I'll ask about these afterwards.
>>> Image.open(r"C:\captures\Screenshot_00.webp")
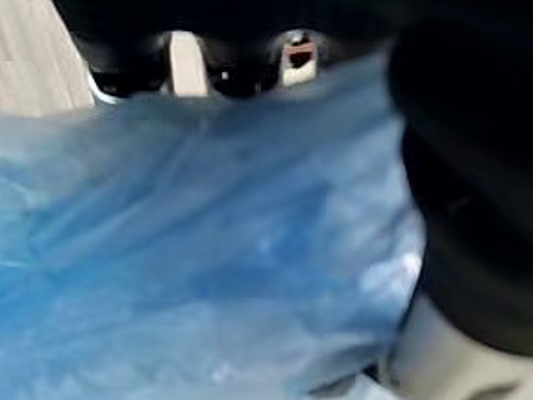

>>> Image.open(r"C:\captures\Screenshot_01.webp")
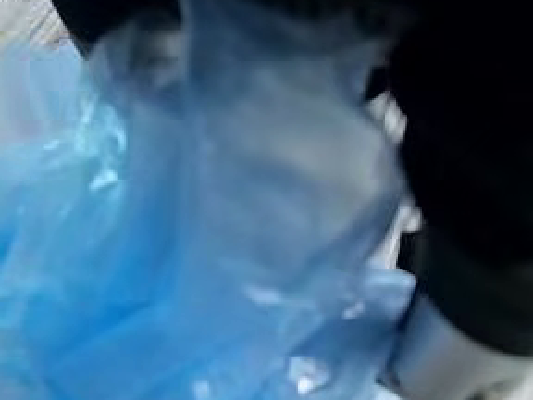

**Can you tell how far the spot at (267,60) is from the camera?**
0.095 m

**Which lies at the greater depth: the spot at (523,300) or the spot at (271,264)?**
the spot at (271,264)

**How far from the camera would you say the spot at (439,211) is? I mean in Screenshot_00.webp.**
0.069 m

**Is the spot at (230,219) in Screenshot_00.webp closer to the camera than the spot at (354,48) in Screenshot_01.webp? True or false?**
false

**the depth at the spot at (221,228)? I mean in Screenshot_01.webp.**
0.112 m

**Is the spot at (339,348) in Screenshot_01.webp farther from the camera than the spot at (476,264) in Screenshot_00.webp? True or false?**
true

